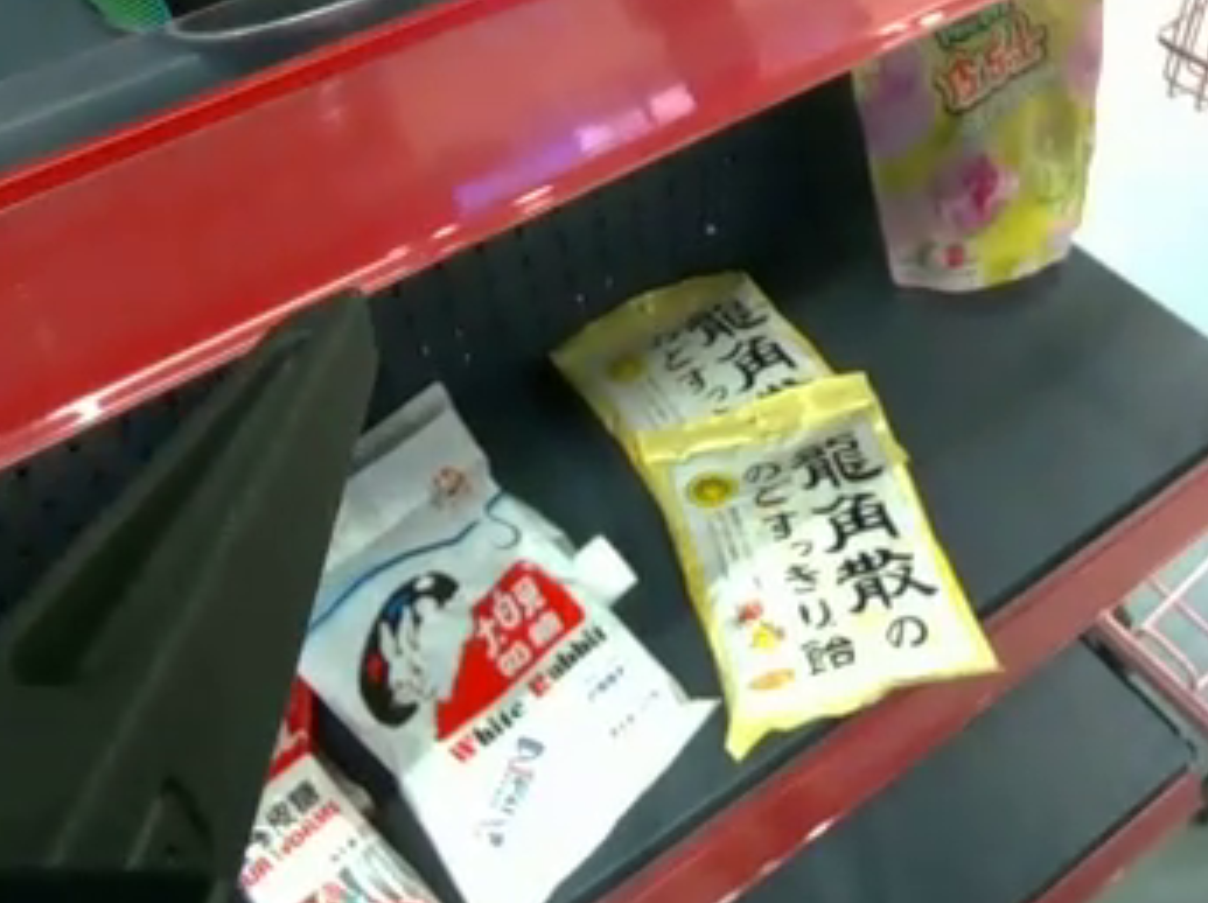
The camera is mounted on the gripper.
For the potato-slice bag at (828, 596), the width is 5 inches.
